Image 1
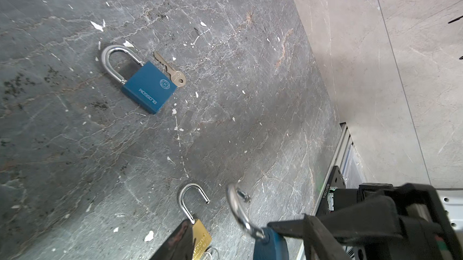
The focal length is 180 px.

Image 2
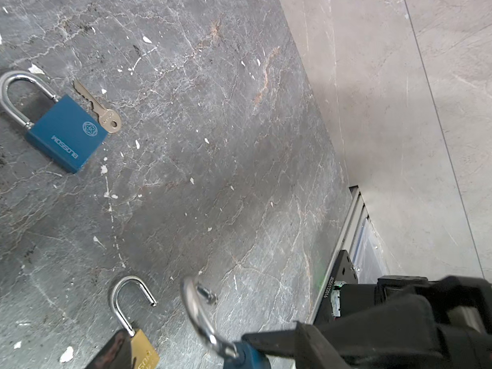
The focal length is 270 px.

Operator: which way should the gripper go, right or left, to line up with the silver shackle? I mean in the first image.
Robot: left
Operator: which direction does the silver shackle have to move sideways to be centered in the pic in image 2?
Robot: right
